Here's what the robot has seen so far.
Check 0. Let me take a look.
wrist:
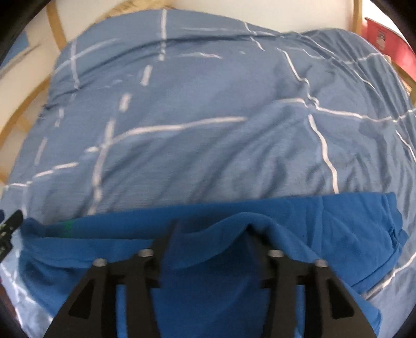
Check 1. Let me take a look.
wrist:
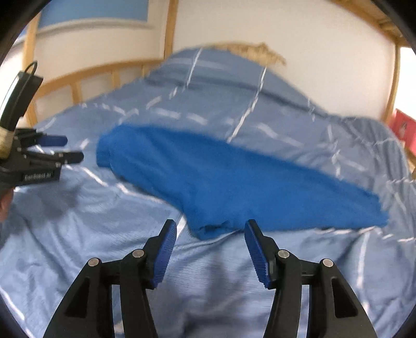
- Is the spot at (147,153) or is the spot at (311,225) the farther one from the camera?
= spot at (147,153)
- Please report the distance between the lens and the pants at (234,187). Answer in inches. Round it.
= 9
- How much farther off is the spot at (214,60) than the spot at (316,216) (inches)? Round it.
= 16
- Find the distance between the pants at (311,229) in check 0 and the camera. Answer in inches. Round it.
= 5
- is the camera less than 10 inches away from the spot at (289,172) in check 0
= Yes
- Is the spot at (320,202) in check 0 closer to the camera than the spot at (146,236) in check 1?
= Yes
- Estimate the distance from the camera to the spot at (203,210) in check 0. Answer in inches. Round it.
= 6
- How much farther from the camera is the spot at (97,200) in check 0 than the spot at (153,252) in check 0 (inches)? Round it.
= 3
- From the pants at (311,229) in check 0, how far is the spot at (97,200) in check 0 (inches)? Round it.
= 10
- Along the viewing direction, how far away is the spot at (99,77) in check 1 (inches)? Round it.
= 24
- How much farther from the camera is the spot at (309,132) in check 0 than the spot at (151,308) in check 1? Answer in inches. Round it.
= 3
